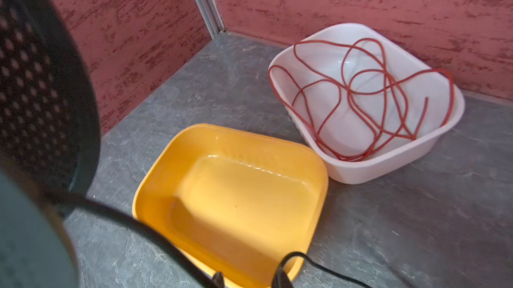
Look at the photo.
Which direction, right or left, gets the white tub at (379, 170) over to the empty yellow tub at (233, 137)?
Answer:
Left.
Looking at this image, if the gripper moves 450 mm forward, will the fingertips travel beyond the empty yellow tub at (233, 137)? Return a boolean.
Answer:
True
